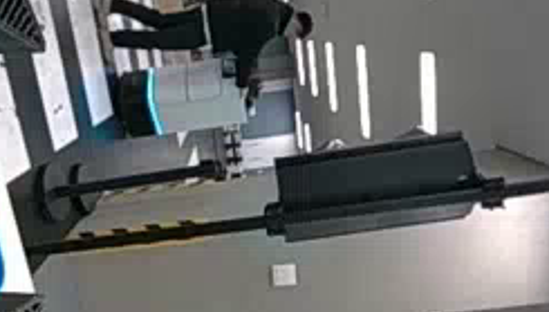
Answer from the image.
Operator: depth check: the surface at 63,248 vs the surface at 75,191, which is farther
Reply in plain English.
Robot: My answer is the surface at 75,191.
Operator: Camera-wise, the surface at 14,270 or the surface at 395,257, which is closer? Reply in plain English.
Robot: The surface at 14,270, it seems.
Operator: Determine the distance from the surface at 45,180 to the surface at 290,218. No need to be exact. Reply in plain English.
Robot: Somewhere around 1.4 metres.
